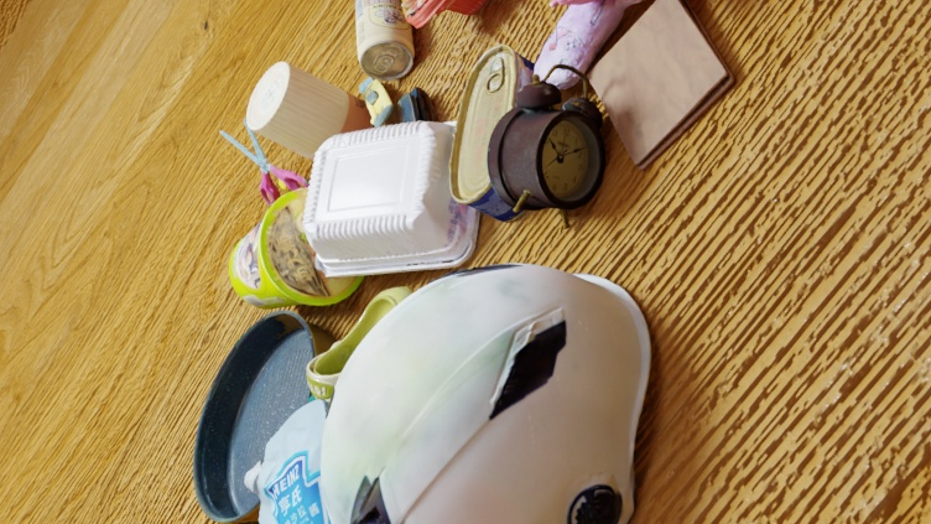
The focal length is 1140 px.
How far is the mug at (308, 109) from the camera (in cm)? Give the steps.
Edge pixels: (263, 74), (370, 126)
Actual size ≈ 12.6 cm
Size in the image = sqrt((370 - 263)^2 + (126 - 74)^2) = 119 px
Depth = focal length * actual size / size in the image = 1140 * 12.6 / 119 = 120.7 cm
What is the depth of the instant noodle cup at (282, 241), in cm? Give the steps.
Edge pixels: (275, 199), (338, 303)
Actual size ≈ 11.8 cm
Size in the image = sqrt((338 - 275)^2 + (303 - 199)^2) = 122 px
Depth = focal length * actual size / size in the image = 1140 * 11.8 / 122 = 110.3 cm
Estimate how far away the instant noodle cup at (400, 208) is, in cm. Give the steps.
Edge pixels: (302, 214), (478, 214)
Actual size ≈ 15.5 cm
Size in the image = 478 - 302 = 176 px
Depth = focal length * actual size / size in the image = 1140 * 15.5 / 176 = 100.4 cm
